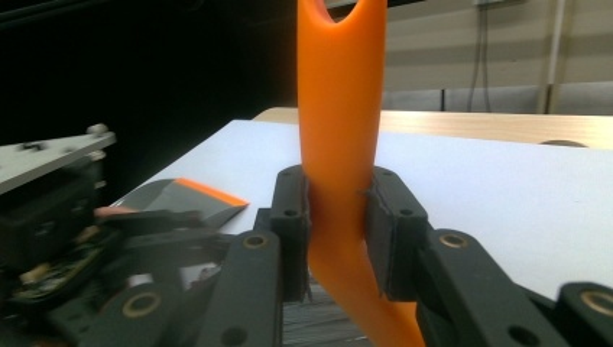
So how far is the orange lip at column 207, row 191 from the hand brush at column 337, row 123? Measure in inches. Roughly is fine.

15

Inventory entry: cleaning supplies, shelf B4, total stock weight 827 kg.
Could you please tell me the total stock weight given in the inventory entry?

The total stock weight in the entry is 827 kg.

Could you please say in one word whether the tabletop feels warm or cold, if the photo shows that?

Unknown

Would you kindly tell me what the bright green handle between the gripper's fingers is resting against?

The handle between the gripper's fingers is actually orange, not green.

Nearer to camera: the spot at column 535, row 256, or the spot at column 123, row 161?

spot at column 535, row 256

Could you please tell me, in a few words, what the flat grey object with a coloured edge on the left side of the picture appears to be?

Apparently a dustpan

